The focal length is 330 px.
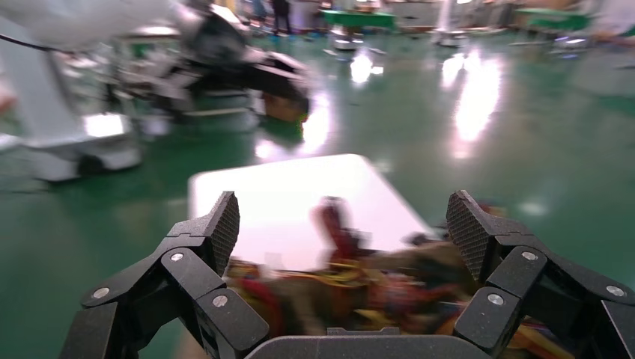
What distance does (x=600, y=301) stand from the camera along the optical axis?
8.2 cm

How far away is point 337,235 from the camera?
33.6 centimetres

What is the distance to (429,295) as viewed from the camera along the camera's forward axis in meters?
0.375

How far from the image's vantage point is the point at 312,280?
0.369m

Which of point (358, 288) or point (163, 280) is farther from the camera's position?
point (358, 288)

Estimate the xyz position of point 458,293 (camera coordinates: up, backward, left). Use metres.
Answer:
(-0.131, -0.385, -0.164)

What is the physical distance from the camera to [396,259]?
39.7cm

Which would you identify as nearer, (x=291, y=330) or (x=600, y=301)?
(x=600, y=301)

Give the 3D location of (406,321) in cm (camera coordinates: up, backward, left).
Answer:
(-12.7, -30.0, -8.0)

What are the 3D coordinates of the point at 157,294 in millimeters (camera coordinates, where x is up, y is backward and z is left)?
(-32, -93, 46)

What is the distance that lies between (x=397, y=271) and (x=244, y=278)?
0.599ft

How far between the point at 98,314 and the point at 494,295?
96mm

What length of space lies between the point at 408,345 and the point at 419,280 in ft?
1.134

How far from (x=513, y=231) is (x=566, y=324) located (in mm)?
31

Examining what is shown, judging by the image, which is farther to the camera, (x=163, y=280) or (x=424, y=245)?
(x=424, y=245)

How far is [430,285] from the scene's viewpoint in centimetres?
38.5

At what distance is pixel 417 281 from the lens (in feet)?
1.257

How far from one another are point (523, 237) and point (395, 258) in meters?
0.299

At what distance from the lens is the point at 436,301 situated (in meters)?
0.378

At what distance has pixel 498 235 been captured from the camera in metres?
0.110

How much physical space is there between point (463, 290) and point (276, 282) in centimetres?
22.3
